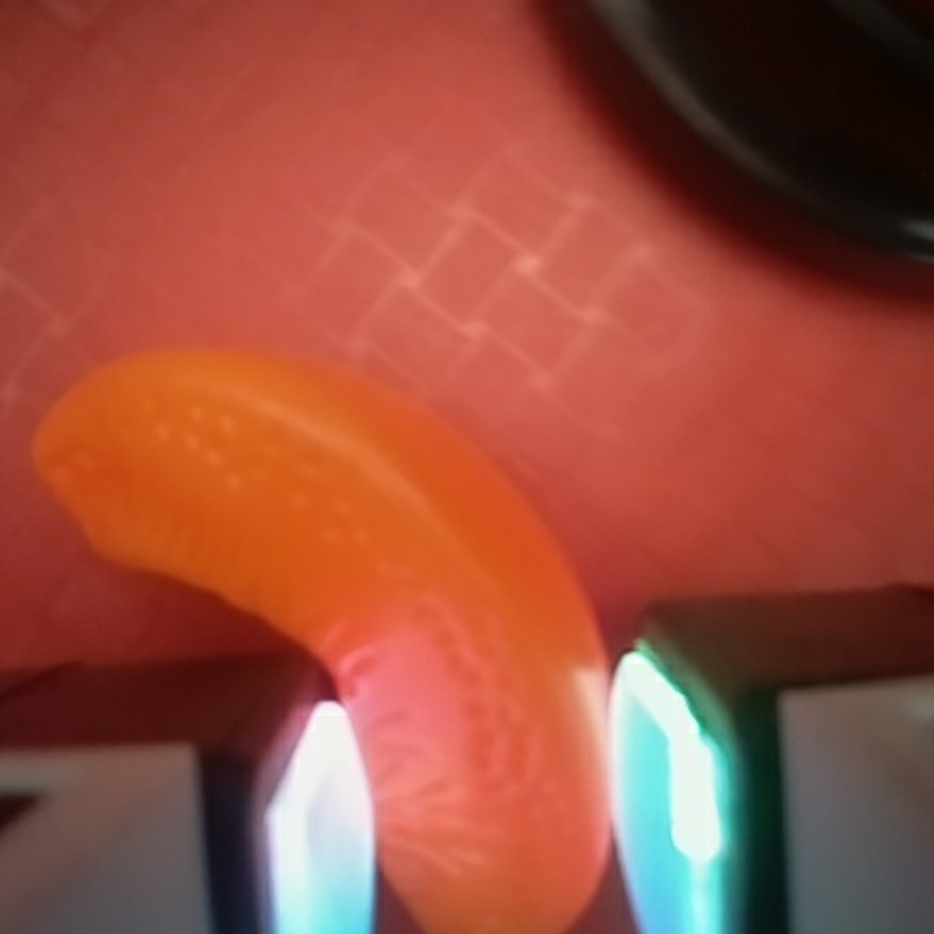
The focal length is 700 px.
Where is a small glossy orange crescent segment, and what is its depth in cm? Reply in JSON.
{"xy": [372, 637], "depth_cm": 6.6}
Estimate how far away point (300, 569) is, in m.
0.066
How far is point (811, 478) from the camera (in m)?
0.079
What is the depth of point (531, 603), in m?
0.066
